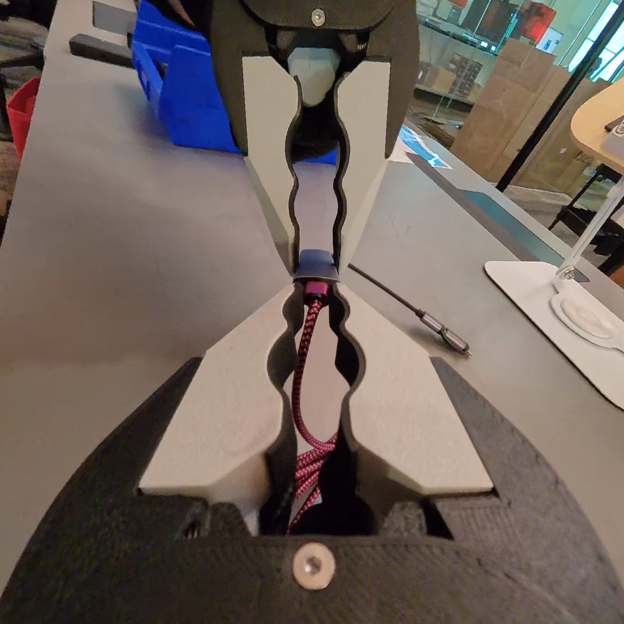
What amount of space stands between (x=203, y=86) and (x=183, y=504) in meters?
0.434

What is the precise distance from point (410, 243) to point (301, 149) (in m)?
0.235

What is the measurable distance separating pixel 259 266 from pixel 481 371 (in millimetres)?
219

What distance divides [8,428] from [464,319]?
0.359 m

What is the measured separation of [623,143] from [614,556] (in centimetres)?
35.4

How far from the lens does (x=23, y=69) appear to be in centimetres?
206.6

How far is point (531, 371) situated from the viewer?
1.073ft

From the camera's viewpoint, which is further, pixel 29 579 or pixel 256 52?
pixel 256 52

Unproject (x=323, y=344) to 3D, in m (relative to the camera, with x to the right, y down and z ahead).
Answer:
(0.009, 0.026, 0.275)

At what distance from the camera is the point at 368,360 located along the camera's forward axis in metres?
0.093

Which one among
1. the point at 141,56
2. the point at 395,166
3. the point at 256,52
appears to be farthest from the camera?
the point at 395,166

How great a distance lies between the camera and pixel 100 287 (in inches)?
9.90

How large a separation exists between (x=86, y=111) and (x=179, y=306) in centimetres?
33.8

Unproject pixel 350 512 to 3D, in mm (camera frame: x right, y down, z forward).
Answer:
(21, 110, 189)

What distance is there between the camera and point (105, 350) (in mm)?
218

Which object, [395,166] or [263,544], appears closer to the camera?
[263,544]

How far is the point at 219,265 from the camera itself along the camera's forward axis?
1.002ft

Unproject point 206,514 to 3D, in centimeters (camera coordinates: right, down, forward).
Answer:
(-1.8, 3.5, 6.0)

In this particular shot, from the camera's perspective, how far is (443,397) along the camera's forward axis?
0.081m

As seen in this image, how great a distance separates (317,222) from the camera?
408mm

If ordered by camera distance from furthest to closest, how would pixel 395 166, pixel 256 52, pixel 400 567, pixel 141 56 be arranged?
pixel 395 166 > pixel 141 56 > pixel 256 52 > pixel 400 567

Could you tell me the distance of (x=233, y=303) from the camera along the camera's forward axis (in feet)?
0.911
